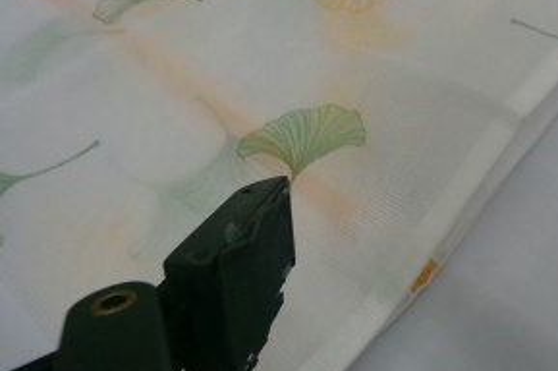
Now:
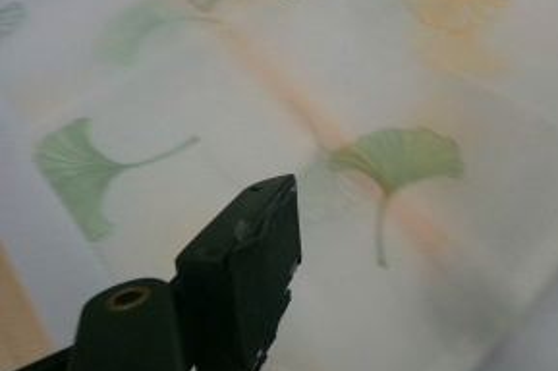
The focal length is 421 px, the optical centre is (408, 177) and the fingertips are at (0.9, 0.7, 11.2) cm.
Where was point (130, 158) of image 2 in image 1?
[27, 169]
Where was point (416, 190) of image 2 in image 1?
[321, 163]
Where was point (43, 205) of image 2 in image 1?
out of view
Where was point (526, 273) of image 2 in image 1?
[432, 225]
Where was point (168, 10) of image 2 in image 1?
[71, 27]
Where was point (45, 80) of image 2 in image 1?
out of view
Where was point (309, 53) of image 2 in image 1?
[214, 49]
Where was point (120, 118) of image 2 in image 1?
[18, 132]
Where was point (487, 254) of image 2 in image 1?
[393, 213]
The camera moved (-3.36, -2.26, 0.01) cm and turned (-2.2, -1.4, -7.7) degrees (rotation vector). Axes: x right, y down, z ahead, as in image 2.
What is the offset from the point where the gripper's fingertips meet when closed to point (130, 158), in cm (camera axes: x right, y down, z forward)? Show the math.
Same point in image 1: (27, 169)
Lens distortion: small
With the camera's turn undone = (27, 169) rotated by (2.2, 1.4, 7.7) degrees = (49, 104)
Shift in x = 49 - 130 = -81 px
Pixels from centre = 49 - 408 = -359 px
Depth = (focal length * move right - pixels from centre * move ahead) / shift = (421 * (-3.36) - (-359) * 0.01) / (-81) = (-1414.56 - (-3.59)) / (-81) = -1410.97 / (-81) = 17.4 cm
Right of the camera = (x - centre x) * depth / focal length = (130 - 408) * 17.4 / 421 = -11.5 cm
Down from the camera = (y - centre y) * depth / focal length = (158 - 177) * 17.4 / 421 = -0.8 cm
From the fingertips = (right, down, depth) - fingertips = (-11.5, -0.8, 17.4) - (0.9, 0.7, 11.2) = (-12.4, -1.5, 6.2) cm
Between the fingers? no
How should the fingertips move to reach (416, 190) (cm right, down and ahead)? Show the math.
Same point in image 1: (321, 163)
Lens distortion: small
With the camera's turn undone = (321, 163) rotated by (2.2, 1.4, 7.7) degrees = (335, 136)
Shift in x = 335 - 416 = -81 px
Pixels from centre = 335 - 408 = -73 px
Depth = (focal length * move right - pixels from centre * move ahead) / shift = (421 * (-3.36) - (-73) * 0.01) / (-81) = (-1414.56 - (-0.73)) / (-81) = -1413.83 / (-81) = 17.5 cm
Right of the camera = (x - centre x) * depth / focal length = (416 - 408) * 17.5 / 421 = 0.3 cm
Down from the camera = (y - centre y) * depth / focal length = (190 - 177) * 17.5 / 421 = 0.5 cm
From the fingertips = (right, down, depth) - fingertips = (0.3, 0.5, 17.5) - (0.9, 0.7, 11.2) = (-0.6, -0.2, 6.3) cm
Between the fingers? no
